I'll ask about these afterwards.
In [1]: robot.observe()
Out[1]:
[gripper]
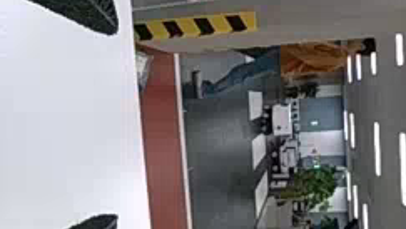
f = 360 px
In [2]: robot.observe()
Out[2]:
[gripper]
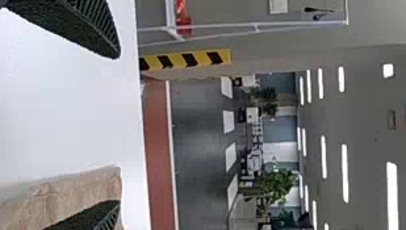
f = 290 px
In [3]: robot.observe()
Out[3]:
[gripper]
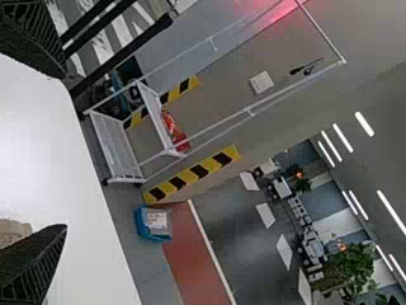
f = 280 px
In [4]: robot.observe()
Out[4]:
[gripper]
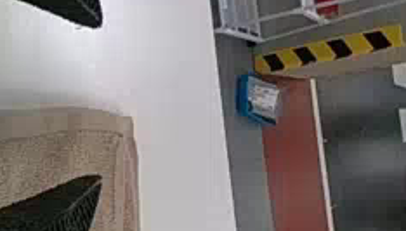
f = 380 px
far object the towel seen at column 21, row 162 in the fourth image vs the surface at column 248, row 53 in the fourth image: the surface at column 248, row 53 in the fourth image
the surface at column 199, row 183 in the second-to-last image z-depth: 2.25 meters
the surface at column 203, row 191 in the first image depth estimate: 3.70 meters
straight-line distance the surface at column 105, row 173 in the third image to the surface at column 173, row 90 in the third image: 0.82 meters
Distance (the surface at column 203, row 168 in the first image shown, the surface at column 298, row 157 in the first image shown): 5.89 meters
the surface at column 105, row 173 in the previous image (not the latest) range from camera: 1.80 meters
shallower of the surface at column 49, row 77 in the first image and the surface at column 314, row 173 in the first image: the surface at column 49, row 77 in the first image
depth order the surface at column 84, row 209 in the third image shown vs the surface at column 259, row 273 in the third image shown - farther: the surface at column 259, row 273 in the third image shown
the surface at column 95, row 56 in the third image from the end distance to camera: 0.44 meters
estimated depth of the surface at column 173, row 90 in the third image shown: 2.13 meters
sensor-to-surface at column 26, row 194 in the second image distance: 0.29 meters
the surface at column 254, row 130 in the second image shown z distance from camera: 9.54 meters
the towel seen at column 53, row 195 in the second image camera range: 0.32 meters
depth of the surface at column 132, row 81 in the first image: 0.56 meters
